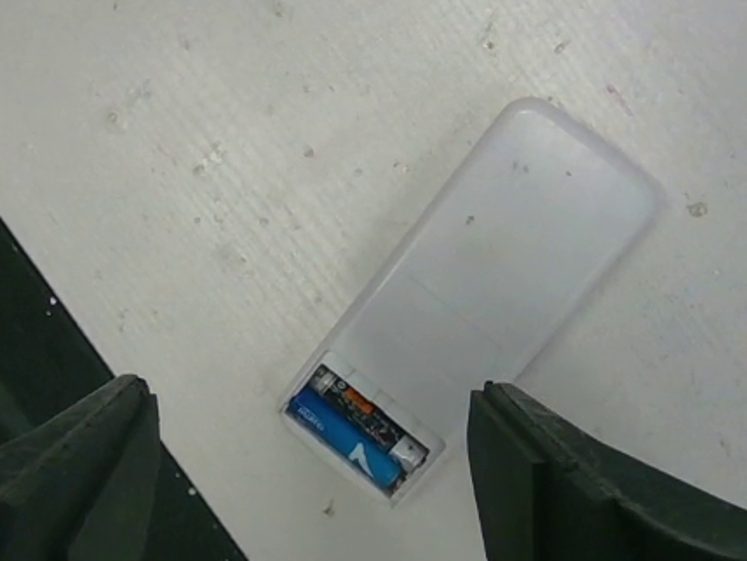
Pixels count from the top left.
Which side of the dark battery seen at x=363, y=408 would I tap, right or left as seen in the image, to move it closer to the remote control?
left
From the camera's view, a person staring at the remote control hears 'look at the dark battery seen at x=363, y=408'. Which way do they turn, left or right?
left
